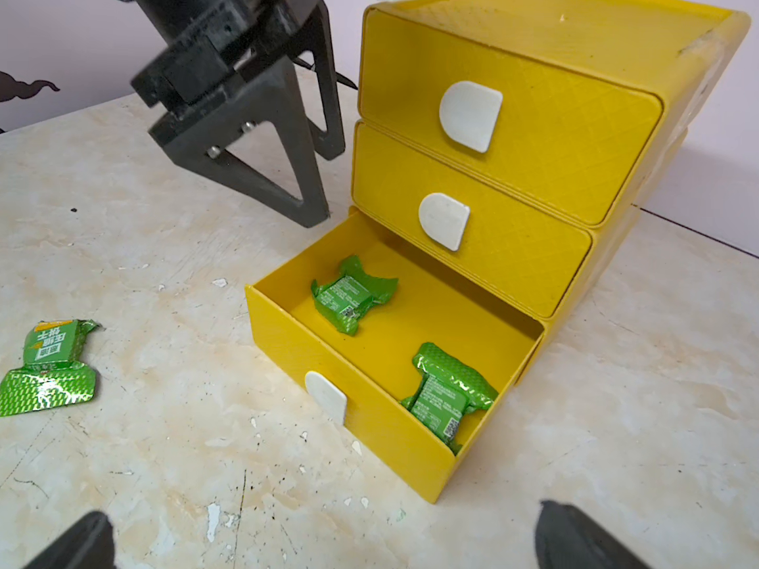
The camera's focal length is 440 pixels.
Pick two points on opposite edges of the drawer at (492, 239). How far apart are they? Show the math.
True size ≈ 18.5 cm
Opposite edges: (353, 171), (572, 279)
Size in pixels = √((572 − 353)² + (279 − 171)²) = 244 px
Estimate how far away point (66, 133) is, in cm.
62.5
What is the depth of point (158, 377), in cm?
35.6
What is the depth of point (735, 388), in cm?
37.1
